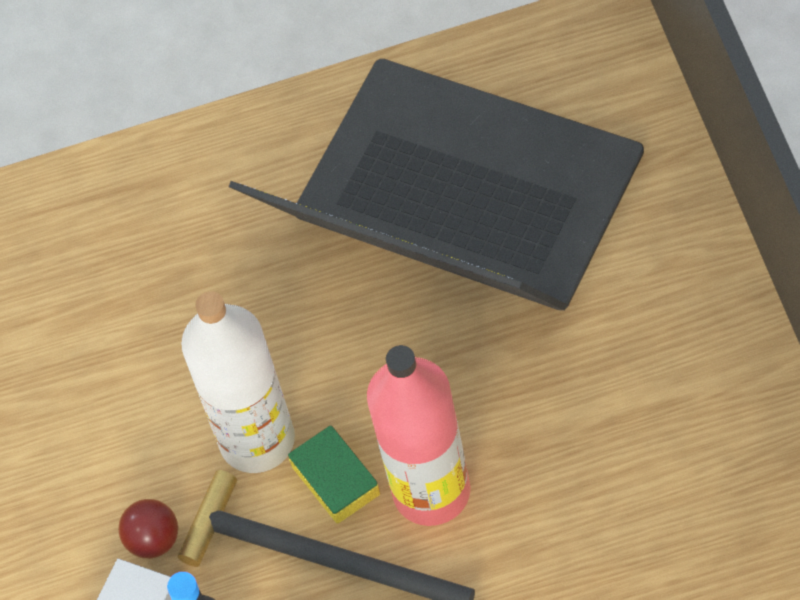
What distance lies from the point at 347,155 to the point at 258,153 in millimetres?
113

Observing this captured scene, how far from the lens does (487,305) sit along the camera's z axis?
3.133 metres

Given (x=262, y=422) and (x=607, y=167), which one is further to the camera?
(x=607, y=167)

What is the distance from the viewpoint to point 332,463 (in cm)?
301.8

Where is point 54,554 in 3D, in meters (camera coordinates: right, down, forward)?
(-0.389, 0.287, 3.036)

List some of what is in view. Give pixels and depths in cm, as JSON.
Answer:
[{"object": "bottle", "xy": [419, 438], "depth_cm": 281.7}]

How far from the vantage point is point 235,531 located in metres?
3.000

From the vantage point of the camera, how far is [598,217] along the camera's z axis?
3161 millimetres

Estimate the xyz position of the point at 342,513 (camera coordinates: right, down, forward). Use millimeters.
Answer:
(-64, 238, 3001)

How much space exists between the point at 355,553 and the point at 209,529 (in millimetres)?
169

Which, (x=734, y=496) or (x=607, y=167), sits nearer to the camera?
(x=734, y=496)

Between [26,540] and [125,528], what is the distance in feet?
0.461

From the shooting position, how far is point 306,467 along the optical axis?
3020 millimetres

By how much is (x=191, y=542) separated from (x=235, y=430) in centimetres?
13.8

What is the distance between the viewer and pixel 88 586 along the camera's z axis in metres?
3.012

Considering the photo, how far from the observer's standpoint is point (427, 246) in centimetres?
316.8

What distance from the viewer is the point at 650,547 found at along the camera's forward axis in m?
2.958
